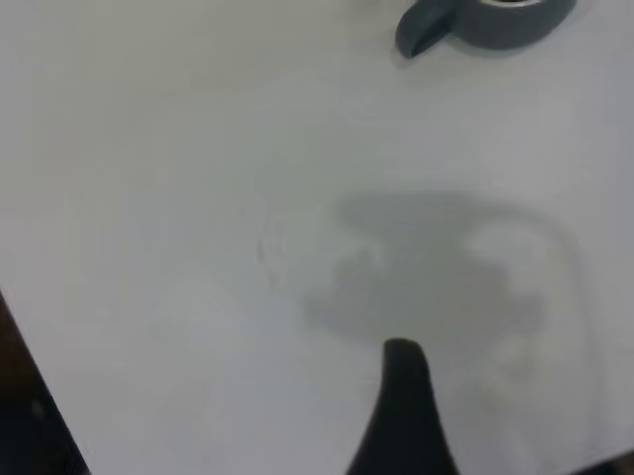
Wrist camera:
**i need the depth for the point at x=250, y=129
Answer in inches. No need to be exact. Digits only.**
18

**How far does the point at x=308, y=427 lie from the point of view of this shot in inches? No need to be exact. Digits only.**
18

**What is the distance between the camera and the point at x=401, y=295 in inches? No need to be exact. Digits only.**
17

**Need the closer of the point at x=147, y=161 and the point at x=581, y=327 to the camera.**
point at x=581, y=327

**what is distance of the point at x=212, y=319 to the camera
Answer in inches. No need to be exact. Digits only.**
19

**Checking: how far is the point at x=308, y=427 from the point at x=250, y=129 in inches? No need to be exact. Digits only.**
9

